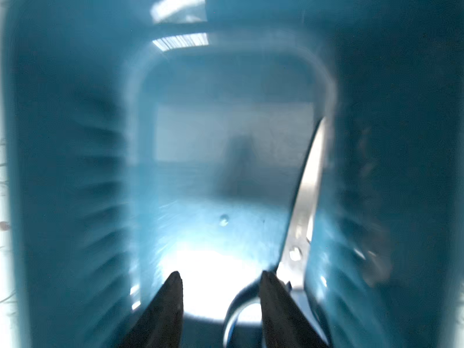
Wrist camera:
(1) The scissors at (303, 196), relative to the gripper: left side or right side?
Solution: right
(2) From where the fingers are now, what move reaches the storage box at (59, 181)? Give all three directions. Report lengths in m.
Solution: 0.08 m left / 0.04 m up / 0.02 m forward
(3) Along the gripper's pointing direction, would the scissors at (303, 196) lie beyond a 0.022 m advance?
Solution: yes
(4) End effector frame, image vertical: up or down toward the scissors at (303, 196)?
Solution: up
